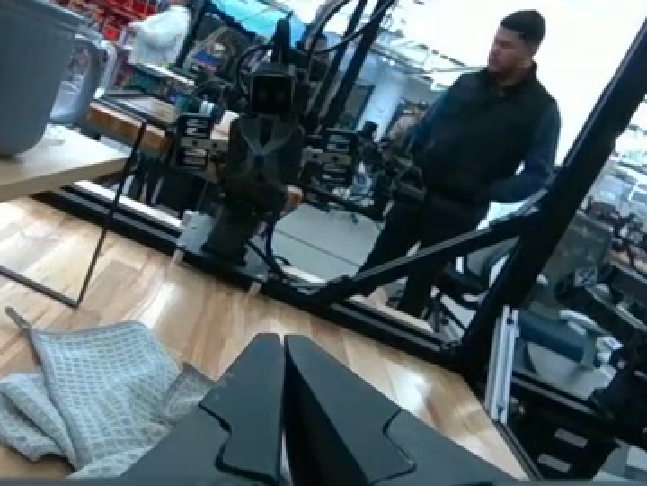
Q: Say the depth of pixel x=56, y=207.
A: 72.0 centimeters
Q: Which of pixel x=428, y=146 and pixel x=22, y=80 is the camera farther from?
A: Pixel x=428, y=146
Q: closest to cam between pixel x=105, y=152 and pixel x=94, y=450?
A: Pixel x=94, y=450
